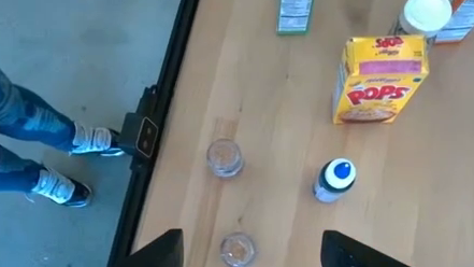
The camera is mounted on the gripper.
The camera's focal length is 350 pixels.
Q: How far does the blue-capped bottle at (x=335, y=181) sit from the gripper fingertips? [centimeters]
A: 25.0cm
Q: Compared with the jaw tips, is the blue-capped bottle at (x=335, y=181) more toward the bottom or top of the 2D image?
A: top
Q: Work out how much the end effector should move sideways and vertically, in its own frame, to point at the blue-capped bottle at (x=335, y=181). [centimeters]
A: right: 9.8cm and down: 5.9cm
